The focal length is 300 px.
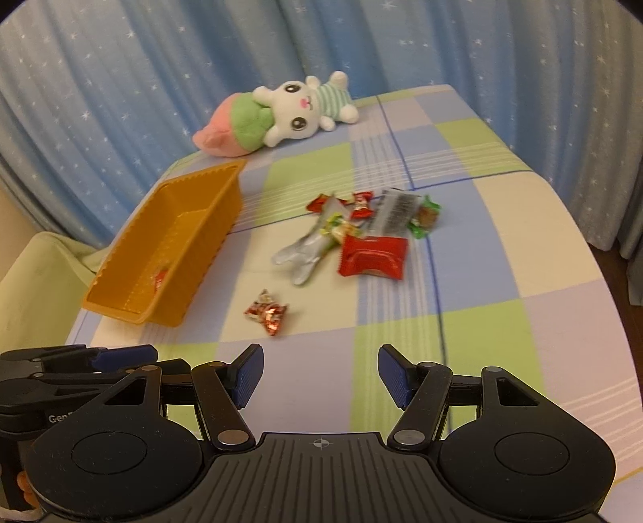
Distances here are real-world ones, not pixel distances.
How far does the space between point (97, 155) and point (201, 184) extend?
2.410 feet

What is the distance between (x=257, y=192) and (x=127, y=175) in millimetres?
750

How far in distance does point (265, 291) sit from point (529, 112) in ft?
2.775

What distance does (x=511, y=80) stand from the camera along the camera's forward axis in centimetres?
56.3

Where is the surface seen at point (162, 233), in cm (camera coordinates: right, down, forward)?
(-27.8, -7.9, 47.2)

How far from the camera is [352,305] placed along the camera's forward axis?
0.893 ft

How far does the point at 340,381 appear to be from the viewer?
229 mm

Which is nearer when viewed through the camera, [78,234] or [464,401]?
[464,401]

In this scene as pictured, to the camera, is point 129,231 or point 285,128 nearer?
point 129,231

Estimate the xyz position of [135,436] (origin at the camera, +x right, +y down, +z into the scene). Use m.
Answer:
(-0.041, 0.035, 0.050)

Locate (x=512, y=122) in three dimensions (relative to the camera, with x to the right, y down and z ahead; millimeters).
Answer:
(567, -460, 664)

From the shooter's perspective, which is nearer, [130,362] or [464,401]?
[464,401]

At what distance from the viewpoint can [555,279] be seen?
20.6 centimetres

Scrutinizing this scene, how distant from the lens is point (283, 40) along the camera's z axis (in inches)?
20.69

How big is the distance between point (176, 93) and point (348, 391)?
865 millimetres

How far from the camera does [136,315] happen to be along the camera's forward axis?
27.2cm

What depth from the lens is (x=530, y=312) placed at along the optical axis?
0.661 feet

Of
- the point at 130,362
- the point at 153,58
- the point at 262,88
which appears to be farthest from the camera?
the point at 153,58

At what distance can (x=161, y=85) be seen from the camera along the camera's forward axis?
0.623 m

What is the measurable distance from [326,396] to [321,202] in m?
0.228

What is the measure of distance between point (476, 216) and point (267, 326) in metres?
0.241

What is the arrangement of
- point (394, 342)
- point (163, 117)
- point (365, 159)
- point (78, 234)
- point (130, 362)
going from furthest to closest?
point (78, 234) → point (163, 117) → point (365, 159) → point (394, 342) → point (130, 362)

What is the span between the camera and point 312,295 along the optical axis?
0.970 ft
